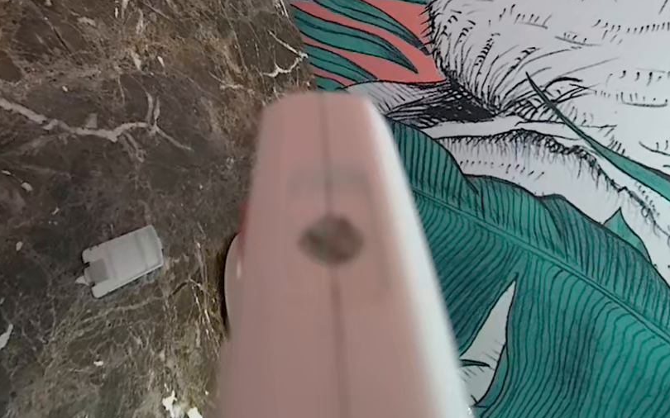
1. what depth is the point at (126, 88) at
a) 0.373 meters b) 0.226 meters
a)
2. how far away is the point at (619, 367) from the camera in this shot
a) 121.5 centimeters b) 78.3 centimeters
b)
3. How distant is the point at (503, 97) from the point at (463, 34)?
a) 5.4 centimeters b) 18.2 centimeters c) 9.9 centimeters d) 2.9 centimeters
c)
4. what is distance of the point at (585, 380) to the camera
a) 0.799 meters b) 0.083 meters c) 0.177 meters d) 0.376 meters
a)
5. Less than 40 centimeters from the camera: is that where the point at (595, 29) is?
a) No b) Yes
a)
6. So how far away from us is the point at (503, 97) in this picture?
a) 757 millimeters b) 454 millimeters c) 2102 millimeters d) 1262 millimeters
a)
